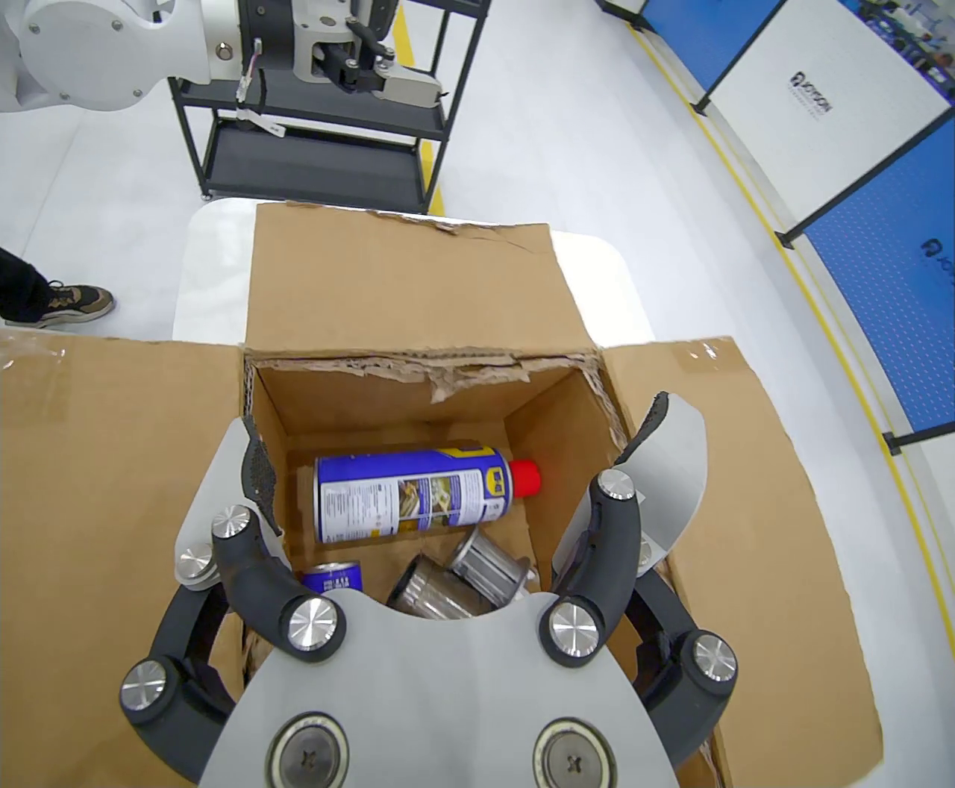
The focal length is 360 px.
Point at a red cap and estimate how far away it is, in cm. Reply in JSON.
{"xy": [524, 477], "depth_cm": 32.5}
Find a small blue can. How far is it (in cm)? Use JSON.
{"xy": [330, 576], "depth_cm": 26.3}
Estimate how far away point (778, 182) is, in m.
2.207
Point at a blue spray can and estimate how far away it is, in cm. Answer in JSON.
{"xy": [407, 493], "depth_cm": 27.6}
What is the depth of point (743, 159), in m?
2.409
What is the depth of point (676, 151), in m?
2.226
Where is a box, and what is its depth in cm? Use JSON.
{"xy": [402, 274], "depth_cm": 24.2}
